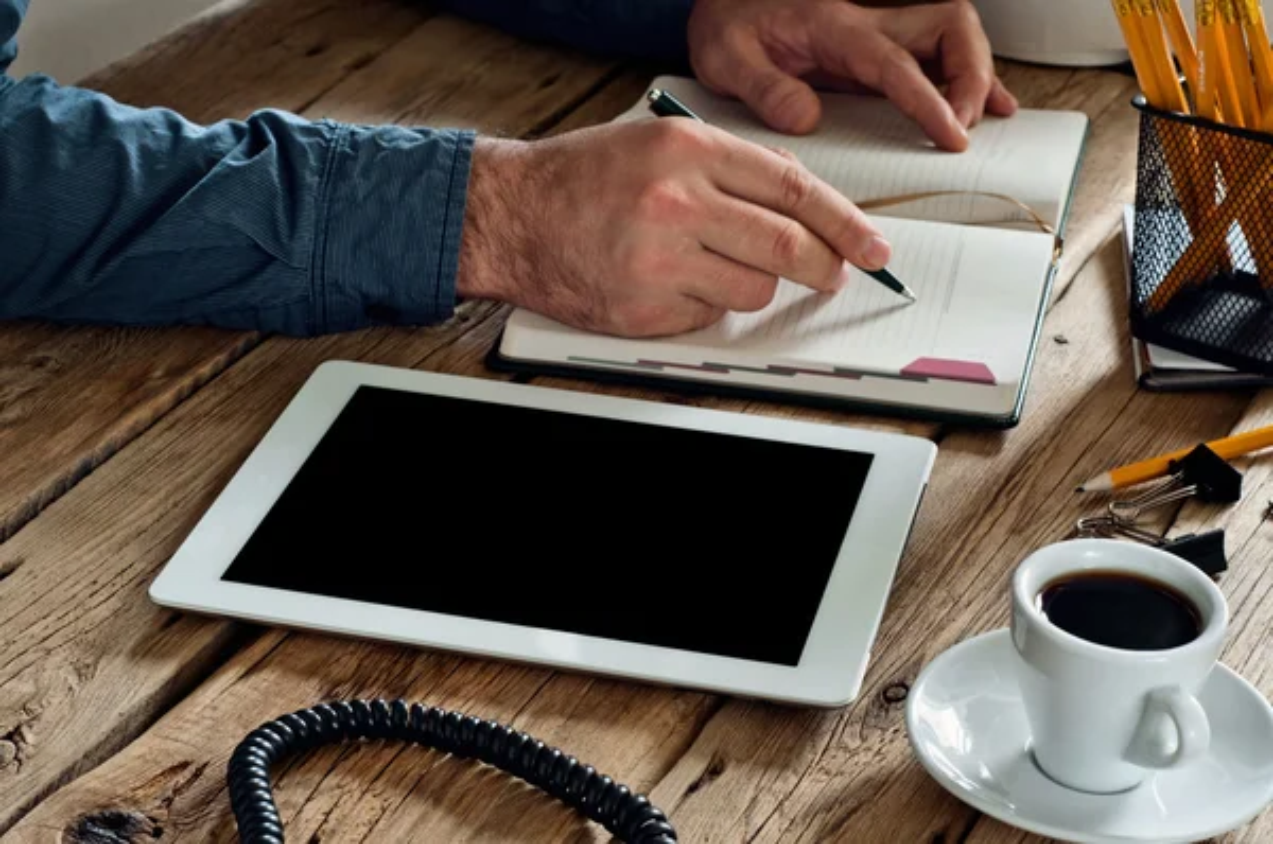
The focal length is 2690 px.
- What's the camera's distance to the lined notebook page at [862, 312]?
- 98.4 centimeters
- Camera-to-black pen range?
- 104.8 centimeters
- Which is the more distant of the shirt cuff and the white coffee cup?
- the shirt cuff
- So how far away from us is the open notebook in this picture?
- 98.0 centimeters
